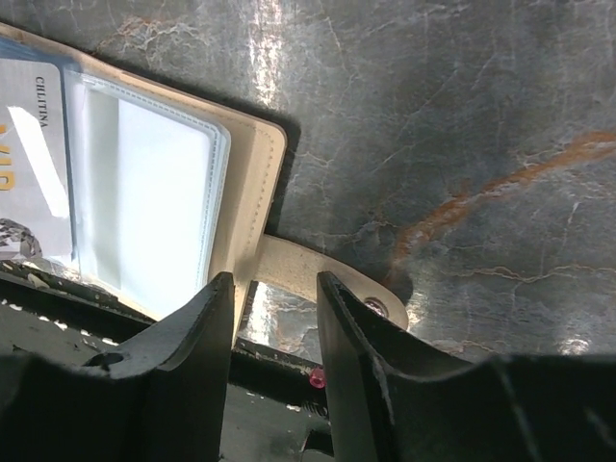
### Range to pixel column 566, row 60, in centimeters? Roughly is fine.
Estimated at 10 cm.

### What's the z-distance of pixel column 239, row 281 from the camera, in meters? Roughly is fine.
That's 0.16 m.

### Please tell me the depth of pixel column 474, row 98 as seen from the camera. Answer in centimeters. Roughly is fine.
Its depth is about 11 cm.

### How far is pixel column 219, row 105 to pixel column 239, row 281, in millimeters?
I get 66 mm.

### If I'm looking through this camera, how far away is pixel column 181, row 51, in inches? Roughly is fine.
The camera is 5 in from pixel column 181, row 51.

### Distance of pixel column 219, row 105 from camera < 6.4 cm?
no

